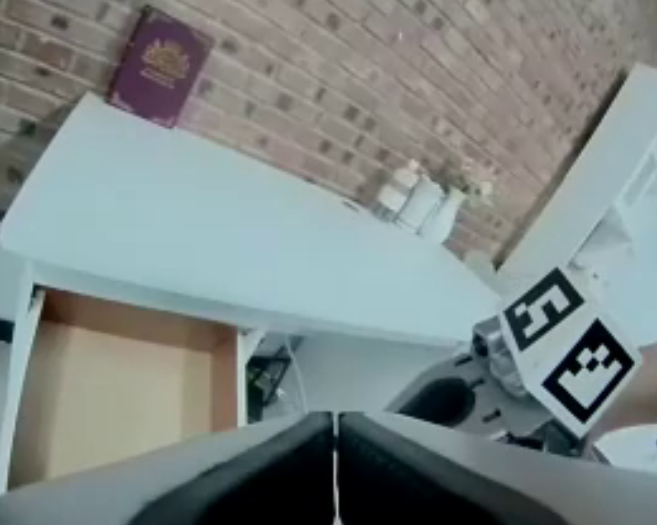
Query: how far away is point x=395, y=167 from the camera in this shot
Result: 1184 mm
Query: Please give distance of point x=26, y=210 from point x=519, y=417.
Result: 453 mm
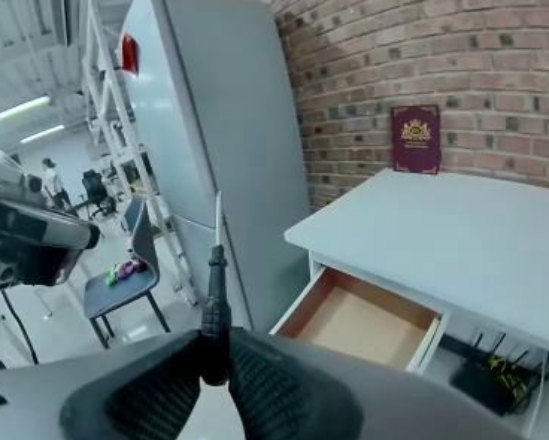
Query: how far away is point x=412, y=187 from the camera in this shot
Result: 663 mm
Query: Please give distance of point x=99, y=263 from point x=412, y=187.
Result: 2677 mm
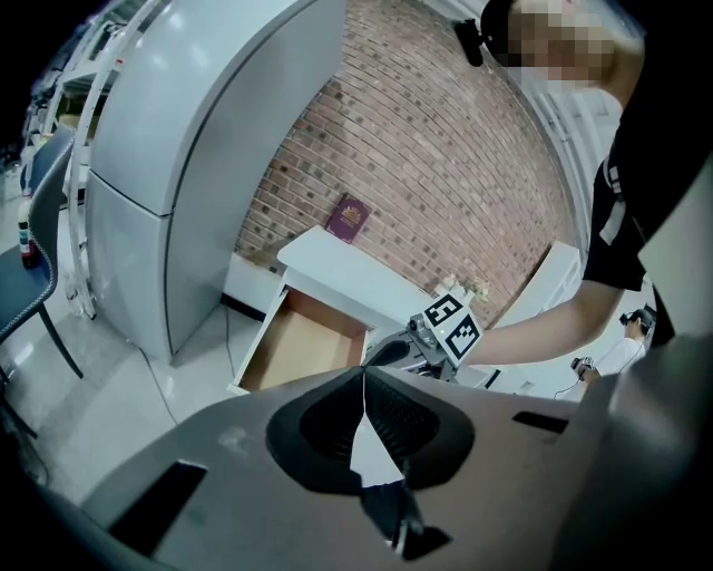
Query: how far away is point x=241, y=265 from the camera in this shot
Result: 851 mm
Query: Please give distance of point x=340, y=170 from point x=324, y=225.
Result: 297 mm
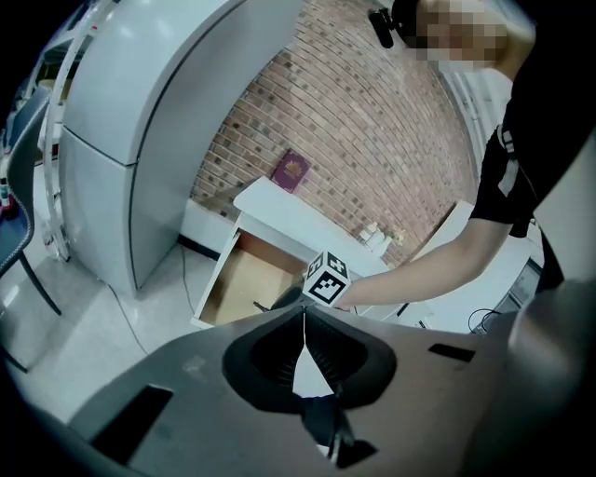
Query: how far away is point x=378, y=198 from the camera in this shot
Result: 1005 mm
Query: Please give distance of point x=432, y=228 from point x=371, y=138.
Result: 1312 mm
